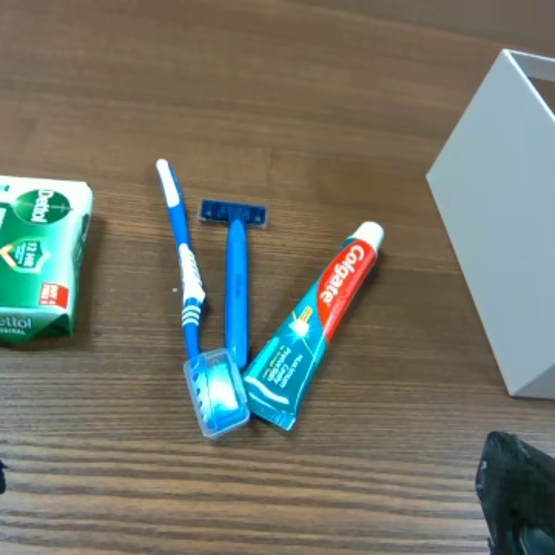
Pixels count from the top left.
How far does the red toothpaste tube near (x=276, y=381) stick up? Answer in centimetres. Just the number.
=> 2.1
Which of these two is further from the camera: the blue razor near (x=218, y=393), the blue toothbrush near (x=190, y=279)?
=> blue toothbrush
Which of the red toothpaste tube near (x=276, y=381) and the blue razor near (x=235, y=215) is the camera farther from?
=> blue razor
